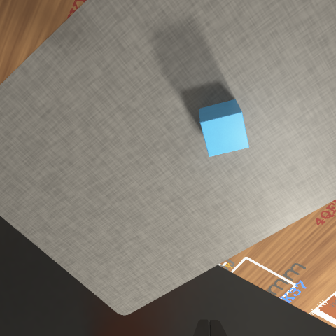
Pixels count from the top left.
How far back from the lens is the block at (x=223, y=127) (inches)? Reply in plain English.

Looking through the camera, the block at (x=223, y=127) is about 10.8in away.

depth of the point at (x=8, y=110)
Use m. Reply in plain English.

The z-distance from the camera to the point at (x=8, y=110) is 0.332m.

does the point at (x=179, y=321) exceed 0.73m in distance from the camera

yes

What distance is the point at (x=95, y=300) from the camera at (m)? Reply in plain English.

In camera coordinates, the point at (x=95, y=300) has a depth of 1.296m.

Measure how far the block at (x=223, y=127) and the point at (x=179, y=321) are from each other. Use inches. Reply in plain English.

Measured in 3D, the distance from the block at (x=223, y=127) to the point at (x=179, y=321) is 49.3in.

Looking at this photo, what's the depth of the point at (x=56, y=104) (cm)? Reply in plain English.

The point at (x=56, y=104) appears at a camera distance of 32.5cm.

